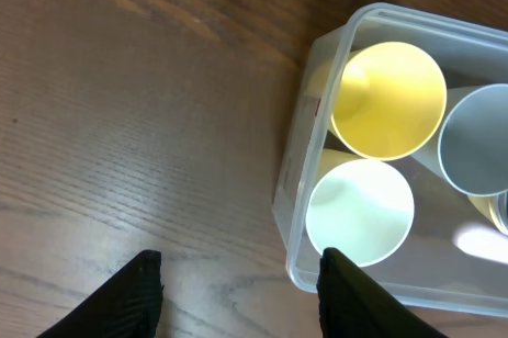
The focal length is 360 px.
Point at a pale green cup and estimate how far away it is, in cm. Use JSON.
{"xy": [359, 212], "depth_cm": 25.4}
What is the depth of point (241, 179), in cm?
31.6
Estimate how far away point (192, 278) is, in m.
0.33
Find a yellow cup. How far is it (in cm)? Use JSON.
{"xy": [388, 100], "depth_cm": 27.5}
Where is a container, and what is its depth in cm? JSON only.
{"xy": [301, 180], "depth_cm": 22.1}
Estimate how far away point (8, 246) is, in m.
0.30
